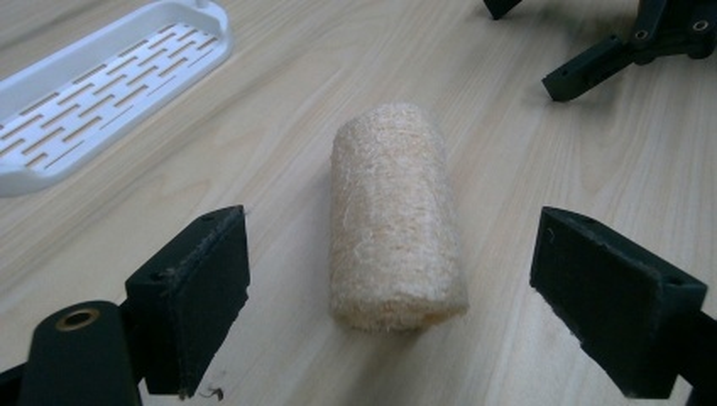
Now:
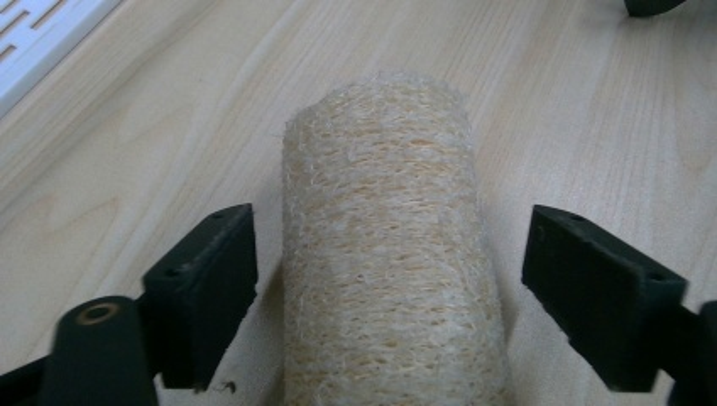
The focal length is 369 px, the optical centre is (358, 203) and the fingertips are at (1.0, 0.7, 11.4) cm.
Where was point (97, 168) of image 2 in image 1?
[196, 161]
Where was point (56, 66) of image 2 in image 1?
[172, 100]
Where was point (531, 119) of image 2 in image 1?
[488, 154]
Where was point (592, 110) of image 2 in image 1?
[528, 152]
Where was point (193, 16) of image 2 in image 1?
[267, 77]
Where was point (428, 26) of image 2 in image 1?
[421, 96]
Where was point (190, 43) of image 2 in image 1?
[263, 92]
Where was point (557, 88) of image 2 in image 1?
[505, 138]
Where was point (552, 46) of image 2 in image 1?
[502, 113]
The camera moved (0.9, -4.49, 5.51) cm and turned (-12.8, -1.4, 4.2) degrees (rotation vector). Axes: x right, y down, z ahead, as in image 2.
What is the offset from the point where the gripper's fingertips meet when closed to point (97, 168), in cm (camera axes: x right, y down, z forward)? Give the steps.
Match in image 1: (196, 161)
Lens distortion: small
Corrected for the turn = (196, 161) rotated by (12.8, 1.4, -4.2) degrees = (193, 87)
Disparity in x = 193 - 97 = 96 px
Pixels from centre = 193 - 358 = -165 px
Depth = (focal length · move right - pixels from centre · move ahead) / disparity = (369 · 0.9 - (-165) · 5.51) / 96 = (332.1 - (-909.15)) / 96 = 1241.25 / 96 = 12.9 cm
Right of the camera ≈ -9.3 cm
Down from the camera ≈ -1.2 cm
Offset = (right, down, depth) - fingertips = (-9.3, -1.2, 12.9) - (1.0, 0.7, 11.4) = (-10.3, -1.9, 1.5) cm
Is that point where the fingertips would close? no
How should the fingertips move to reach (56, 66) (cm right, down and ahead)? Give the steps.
Match in image 1: (172, 100)
Lens distortion: small
Corrected for the turn = (172, 100) rotated by (12.8, 1.4, -4.2) degrees = (157, 21)
Disparity in x = 157 - 56 = 101 px
Pixels from centre = 157 - 358 = -201 px
Depth = (focal length · move right - pixels from centre · move ahead) / disparity = (369 · 0.9 - (-201) · 5.51) / 101 = (332.1 - (-1107.51)) / 101 = 1439.61 / 101 = 14.3 cm
Right of the camera ≈ -11.9 cm
Down from the camera ≈ -5.4 cm
Offset = (right, down, depth) - fingertips = (-11.9, -5.4, 14.3) - (1.0, 0.7, 11.4) = (-12.9, -6.1, 2.9) cm
Is that point where the fingertips would close? no
